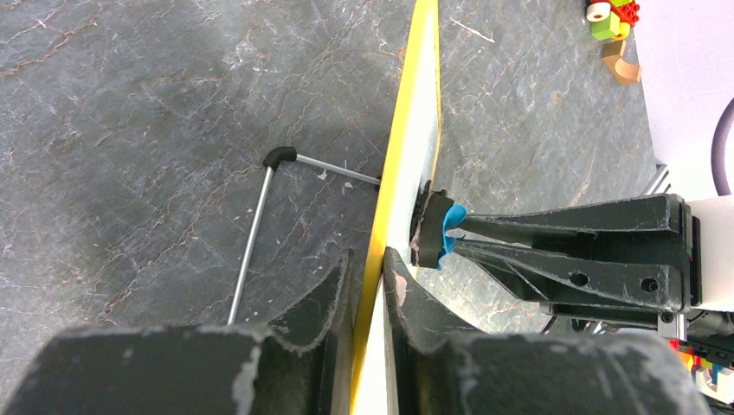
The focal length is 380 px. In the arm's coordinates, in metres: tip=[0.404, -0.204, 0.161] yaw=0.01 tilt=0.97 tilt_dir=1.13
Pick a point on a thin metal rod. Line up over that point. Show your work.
Thin metal rod: pixel (268, 170)
Where the gripper would land: (258, 226)
Error right in the picture ~ 0.008 m
Error up in the picture ~ 0.041 m
Picture right, in the arm's axes = (cos(yaw), sin(yaw)) = (cos(0.01), sin(0.01)) = (1.000, 0.010)
Picture up, in the arm's axes = (-sin(yaw), cos(yaw)) = (-0.010, 1.000)
Move = error right * picture right + error up * picture up = 0.008 * (1.000, 0.010) + 0.041 * (-0.010, 1.000) = (0.008, 0.041) m
Target = tip + move = (0.404, -0.204) + (0.008, 0.041) = (0.412, -0.163) m
Distance to move = sqrt(0.008**2 + 0.041**2) = 0.042 m
Lined up before moving (within 0.02 m)? 0.042 >= 0.02, so no
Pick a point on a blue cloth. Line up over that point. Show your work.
Blue cloth: pixel (454, 216)
Where the gripper would land: (258, 226)
Error right in the picture ~ 0.093 m
Error up in the picture ~ 0.009 m
Picture right, in the arm's axes = (cos(yaw), sin(yaw)) = (cos(0.01), sin(0.01)) = (1.000, 0.010)
Picture up, in the arm's axes = (-sin(yaw), cos(yaw)) = (-0.010, 1.000)
Move = error right * picture right + error up * picture up = 0.093 * (1.000, 0.010) + 0.009 * (-0.010, 1.000) = (0.093, 0.010) m
Target = tip + move = (0.404, -0.204) + (0.093, 0.010) = (0.497, -0.194) m
Distance to move = sqrt(0.093**2 + 0.010**2) = 0.094 m
Lined up before moving (within 0.02 m)? 0.094 >= 0.02, so no
